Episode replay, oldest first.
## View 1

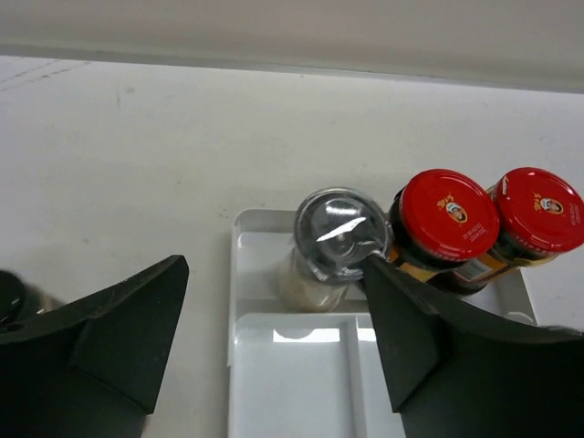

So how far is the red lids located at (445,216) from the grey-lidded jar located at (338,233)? approximately 73 millimetres
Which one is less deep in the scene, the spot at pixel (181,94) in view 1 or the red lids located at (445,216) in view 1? the red lids located at (445,216) in view 1
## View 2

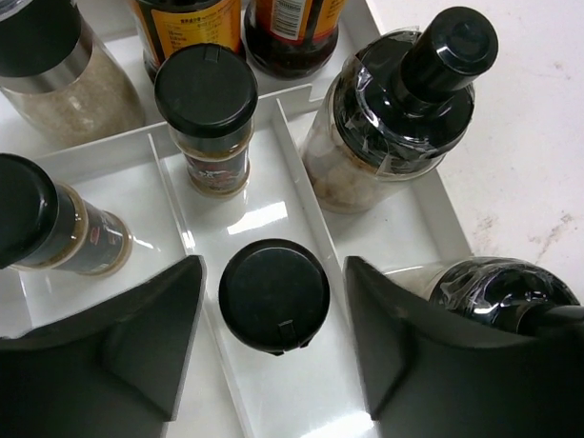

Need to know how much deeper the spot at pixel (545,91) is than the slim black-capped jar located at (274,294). approximately 173 millimetres
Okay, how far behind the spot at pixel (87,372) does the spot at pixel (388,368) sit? approximately 28 millimetres
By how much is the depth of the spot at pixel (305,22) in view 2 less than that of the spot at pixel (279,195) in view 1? 170 millimetres
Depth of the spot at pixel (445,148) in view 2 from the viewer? approximately 156 millimetres
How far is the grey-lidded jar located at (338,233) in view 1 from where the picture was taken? approximately 219 millimetres
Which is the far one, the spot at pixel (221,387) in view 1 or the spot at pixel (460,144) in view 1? the spot at pixel (460,144) in view 1
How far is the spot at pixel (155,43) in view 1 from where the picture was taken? approximately 468 millimetres
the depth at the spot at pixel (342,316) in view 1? approximately 296 millimetres
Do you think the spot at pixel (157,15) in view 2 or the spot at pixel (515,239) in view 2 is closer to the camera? the spot at pixel (157,15) in view 2
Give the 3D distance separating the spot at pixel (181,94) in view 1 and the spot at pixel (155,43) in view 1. approximately 101 millimetres
